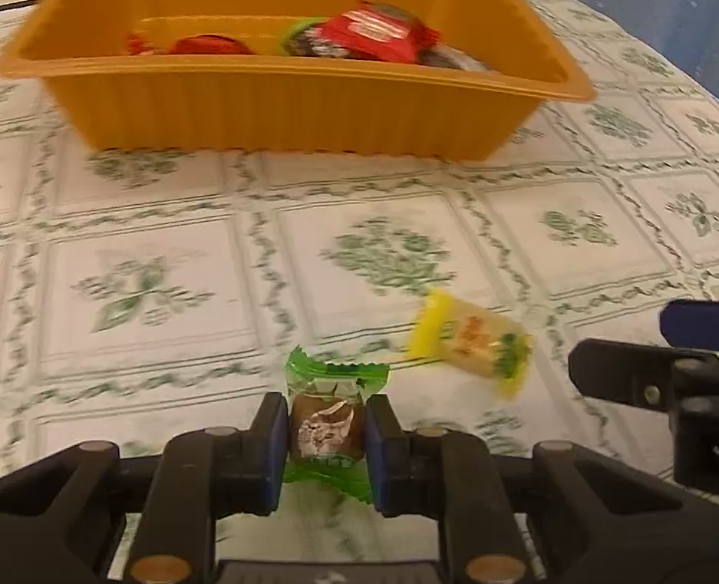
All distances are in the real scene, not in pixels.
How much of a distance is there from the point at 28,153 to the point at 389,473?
25.2 centimetres

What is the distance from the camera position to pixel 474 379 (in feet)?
0.652

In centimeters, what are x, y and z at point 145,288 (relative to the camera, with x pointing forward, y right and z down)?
(20.7, -8.1, -0.1)

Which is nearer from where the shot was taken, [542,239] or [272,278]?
[272,278]

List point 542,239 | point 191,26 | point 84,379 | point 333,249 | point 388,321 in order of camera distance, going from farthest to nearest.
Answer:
point 191,26 → point 542,239 → point 333,249 → point 388,321 → point 84,379

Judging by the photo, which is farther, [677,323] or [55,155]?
[55,155]

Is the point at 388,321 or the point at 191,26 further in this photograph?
the point at 191,26

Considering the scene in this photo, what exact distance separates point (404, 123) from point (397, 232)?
0.053 meters

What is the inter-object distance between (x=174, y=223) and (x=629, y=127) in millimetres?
293

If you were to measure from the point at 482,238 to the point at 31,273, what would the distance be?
19.2cm

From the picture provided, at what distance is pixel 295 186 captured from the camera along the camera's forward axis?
0.256 m

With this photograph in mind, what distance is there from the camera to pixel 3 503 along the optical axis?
0.070 m

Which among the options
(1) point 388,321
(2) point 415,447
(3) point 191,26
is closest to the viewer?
(2) point 415,447

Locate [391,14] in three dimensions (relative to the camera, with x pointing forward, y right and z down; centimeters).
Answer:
(26.4, 1.7, -13.9)

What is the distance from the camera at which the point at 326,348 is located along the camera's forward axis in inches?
7.91

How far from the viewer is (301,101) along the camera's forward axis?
237 millimetres

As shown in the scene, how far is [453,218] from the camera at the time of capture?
0.255 metres

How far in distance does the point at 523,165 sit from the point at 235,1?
0.227 meters

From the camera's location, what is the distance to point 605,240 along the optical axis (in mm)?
258

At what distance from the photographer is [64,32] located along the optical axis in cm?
23.8

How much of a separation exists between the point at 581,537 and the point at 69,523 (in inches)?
2.73

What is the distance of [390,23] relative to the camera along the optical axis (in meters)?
0.260

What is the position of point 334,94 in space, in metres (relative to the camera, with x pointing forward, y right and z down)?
(0.234, -0.010, -0.084)
